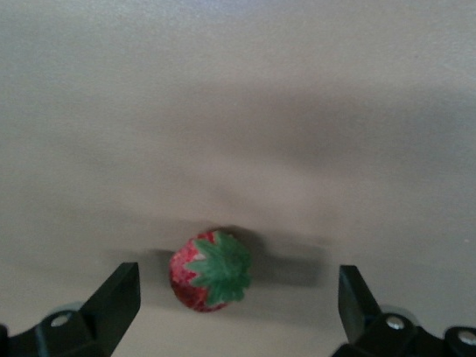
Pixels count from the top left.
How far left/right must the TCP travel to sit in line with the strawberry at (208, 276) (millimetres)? 12 to the left
